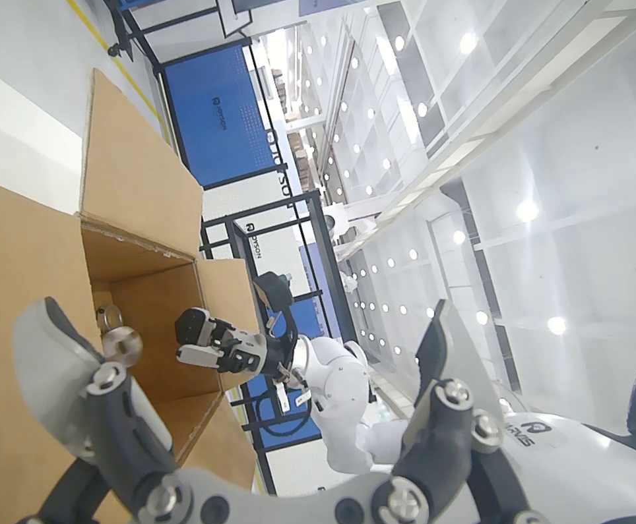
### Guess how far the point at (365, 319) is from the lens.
672.6 centimeters

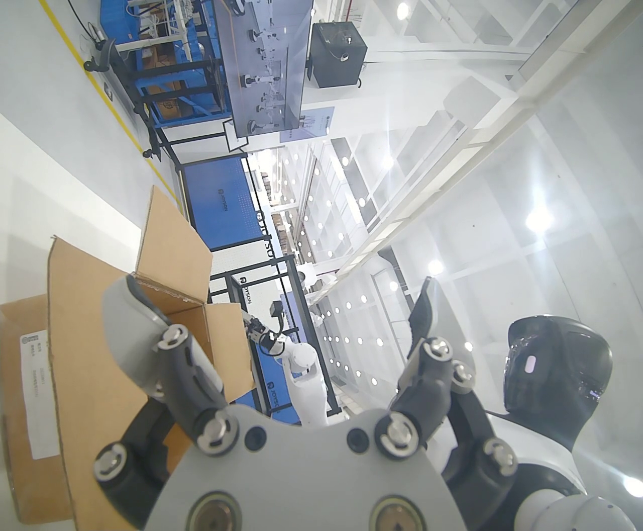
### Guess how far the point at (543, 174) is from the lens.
350.8 centimeters

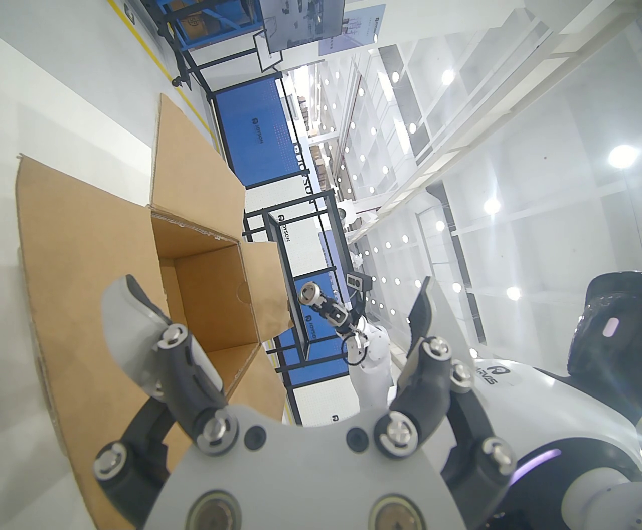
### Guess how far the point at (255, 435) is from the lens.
6.1 centimeters

